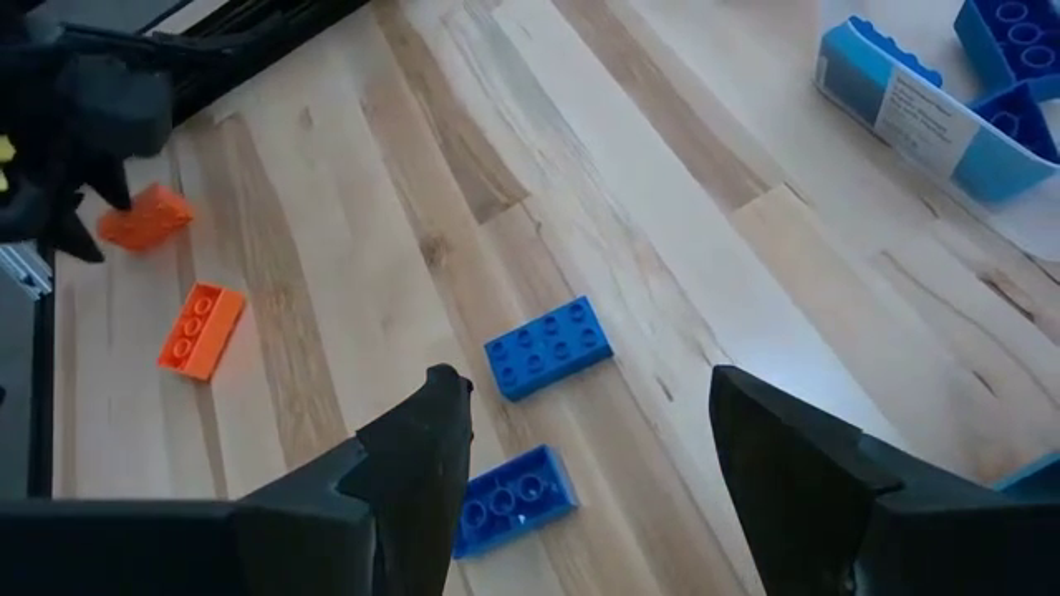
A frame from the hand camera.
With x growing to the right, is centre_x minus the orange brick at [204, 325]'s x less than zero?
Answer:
no
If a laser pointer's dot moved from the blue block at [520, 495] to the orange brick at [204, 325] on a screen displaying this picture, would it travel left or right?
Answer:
left
